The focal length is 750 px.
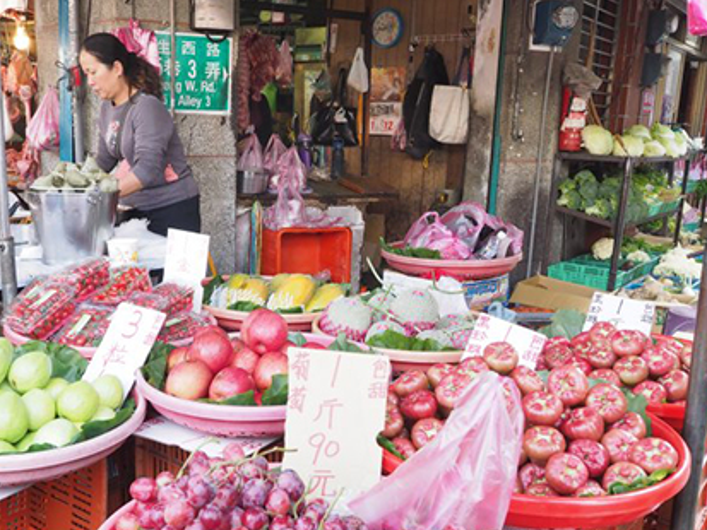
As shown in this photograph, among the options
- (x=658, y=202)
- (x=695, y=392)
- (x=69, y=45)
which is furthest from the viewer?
(x=658, y=202)

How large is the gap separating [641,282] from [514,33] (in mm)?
2656

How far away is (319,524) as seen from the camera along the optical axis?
1.34 meters

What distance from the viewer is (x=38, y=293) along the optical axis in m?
2.52

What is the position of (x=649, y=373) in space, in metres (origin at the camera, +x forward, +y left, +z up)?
(2.35, -0.89, -0.33)

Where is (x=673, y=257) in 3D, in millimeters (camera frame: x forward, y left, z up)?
(7864, -3214, 78)

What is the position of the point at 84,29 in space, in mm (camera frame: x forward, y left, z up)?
(4889, 1789, 1567)

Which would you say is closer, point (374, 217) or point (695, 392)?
point (695, 392)

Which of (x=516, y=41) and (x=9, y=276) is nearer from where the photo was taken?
(x=9, y=276)

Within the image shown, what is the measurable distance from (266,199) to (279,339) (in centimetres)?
388

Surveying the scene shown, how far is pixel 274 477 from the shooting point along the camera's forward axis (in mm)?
1512

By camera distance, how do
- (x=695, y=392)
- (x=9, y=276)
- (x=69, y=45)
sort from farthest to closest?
(x=69, y=45)
(x=9, y=276)
(x=695, y=392)

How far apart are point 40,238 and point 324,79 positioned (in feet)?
16.2

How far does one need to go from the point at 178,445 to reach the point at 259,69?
538 centimetres

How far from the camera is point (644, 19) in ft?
29.1

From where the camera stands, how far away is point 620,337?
7.89 ft

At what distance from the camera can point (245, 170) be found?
5.98 meters

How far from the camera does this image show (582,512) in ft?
5.37

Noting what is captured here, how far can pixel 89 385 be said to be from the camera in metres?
1.98

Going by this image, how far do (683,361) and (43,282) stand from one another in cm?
216

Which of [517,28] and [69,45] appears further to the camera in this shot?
[517,28]

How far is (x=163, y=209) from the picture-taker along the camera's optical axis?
4095 mm

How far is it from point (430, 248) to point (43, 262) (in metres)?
2.35
